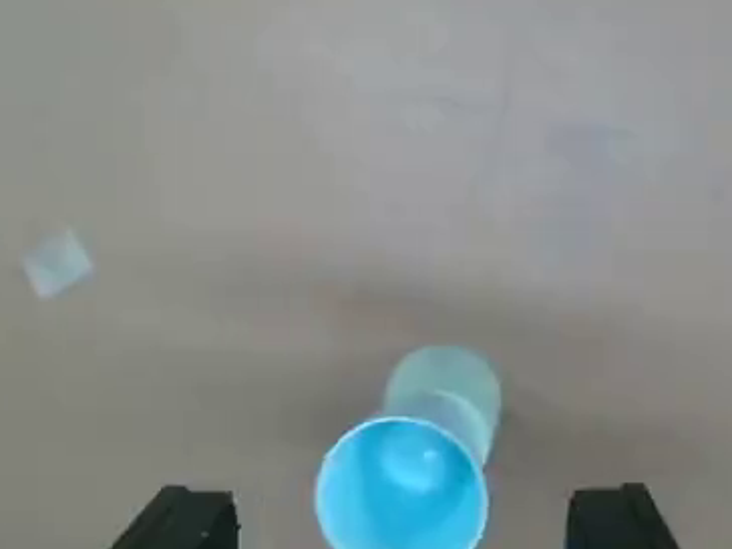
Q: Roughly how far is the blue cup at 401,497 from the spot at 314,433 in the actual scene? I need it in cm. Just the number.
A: 12.1
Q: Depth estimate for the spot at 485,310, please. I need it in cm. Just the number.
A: 49.6
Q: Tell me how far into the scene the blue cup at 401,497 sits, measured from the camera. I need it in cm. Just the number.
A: 41.3
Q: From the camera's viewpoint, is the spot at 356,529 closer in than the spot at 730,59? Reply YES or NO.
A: YES
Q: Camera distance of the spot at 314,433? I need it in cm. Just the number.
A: 52.1
